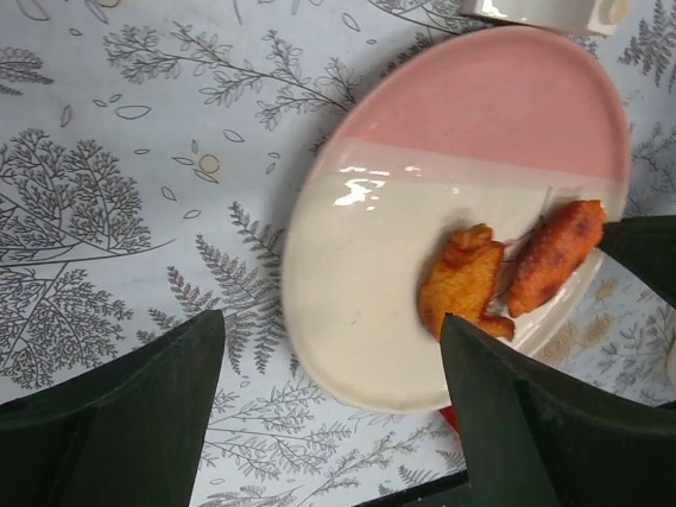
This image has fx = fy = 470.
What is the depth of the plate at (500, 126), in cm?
21.9
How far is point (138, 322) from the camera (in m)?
0.197
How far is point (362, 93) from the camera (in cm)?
19.1
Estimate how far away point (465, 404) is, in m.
0.123
